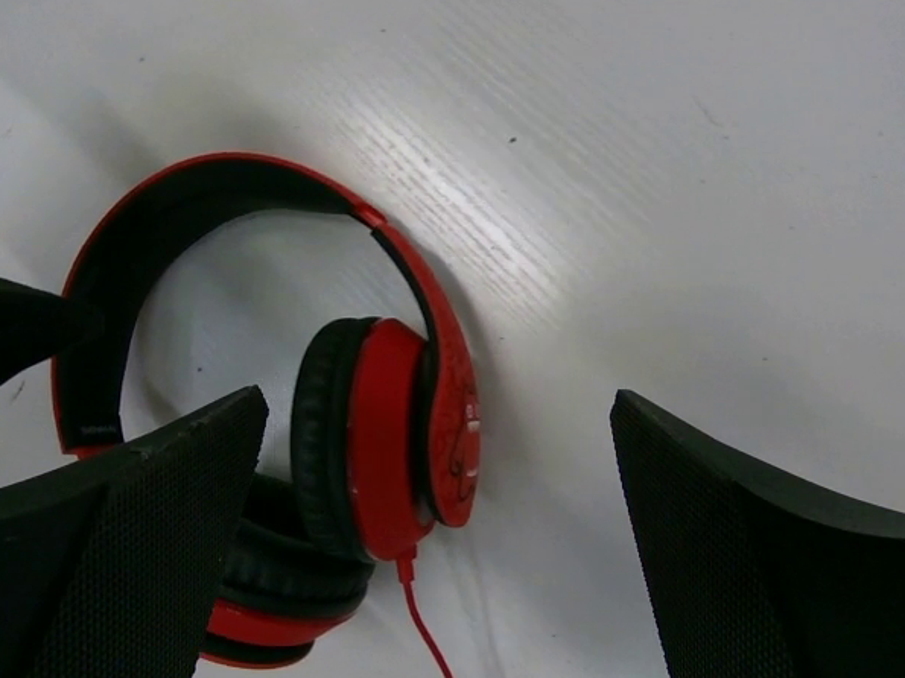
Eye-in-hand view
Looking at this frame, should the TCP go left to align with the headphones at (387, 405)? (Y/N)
Y.
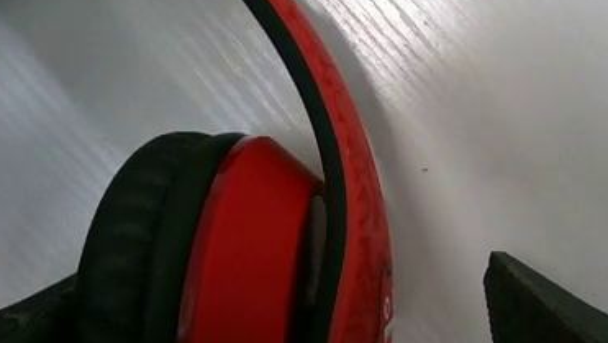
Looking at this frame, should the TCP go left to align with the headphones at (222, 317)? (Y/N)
Y.
